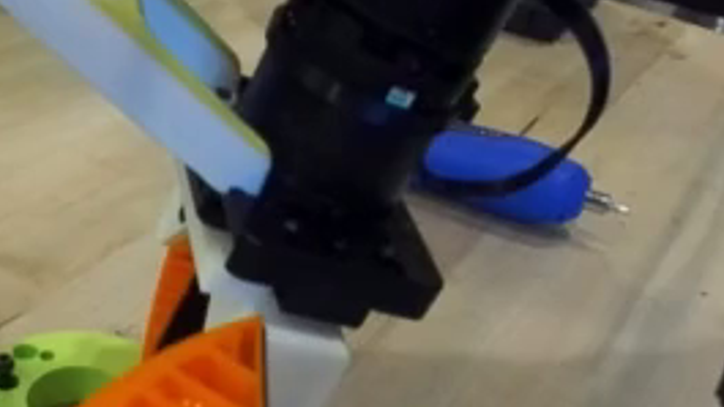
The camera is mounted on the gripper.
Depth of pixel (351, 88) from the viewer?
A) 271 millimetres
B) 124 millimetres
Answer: A) 271 millimetres
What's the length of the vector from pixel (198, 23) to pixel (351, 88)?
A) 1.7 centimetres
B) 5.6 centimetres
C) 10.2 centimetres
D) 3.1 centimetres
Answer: B) 5.6 centimetres
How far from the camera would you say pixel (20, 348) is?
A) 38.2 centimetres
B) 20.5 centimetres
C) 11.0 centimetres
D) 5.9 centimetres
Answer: A) 38.2 centimetres
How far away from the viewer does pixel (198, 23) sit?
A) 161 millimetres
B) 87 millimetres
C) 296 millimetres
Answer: C) 296 millimetres
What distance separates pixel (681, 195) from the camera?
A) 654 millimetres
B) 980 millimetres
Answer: A) 654 millimetres
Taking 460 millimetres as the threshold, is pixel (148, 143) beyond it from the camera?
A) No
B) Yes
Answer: B) Yes
